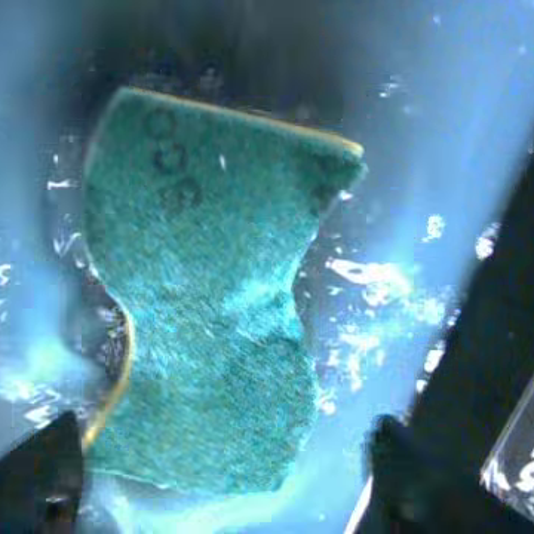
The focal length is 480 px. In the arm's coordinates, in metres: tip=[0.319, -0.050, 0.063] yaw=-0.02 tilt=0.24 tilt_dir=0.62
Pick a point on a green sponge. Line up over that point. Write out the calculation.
Green sponge: pixel (215, 180)
Where the gripper would land: (194, 338)
Error right in the picture ≈ 0.005 m
Error up in the picture ≈ 0.045 m
Picture right, in the arm's axes = (cos(yaw), sin(yaw)) = (cos(-0.02), sin(-0.02)) = (1.000, -0.020)
Picture up, in the arm's axes = (-sin(yaw), cos(yaw)) = (0.020, 1.000)
Move = error right × picture right + error up × picture up = 0.005 × (1.000, -0.020) + 0.045 × (0.020, 1.000) = (0.006, 0.045) m
New position = tip + move = (0.319, -0.050) + (0.006, 0.045) = (0.325, -0.005) m
Distance to move = √(0.006² + 0.045²) = 0.045 m
Already lined up (within 0.02 m)? 0.045 ≥ 0.02, so no
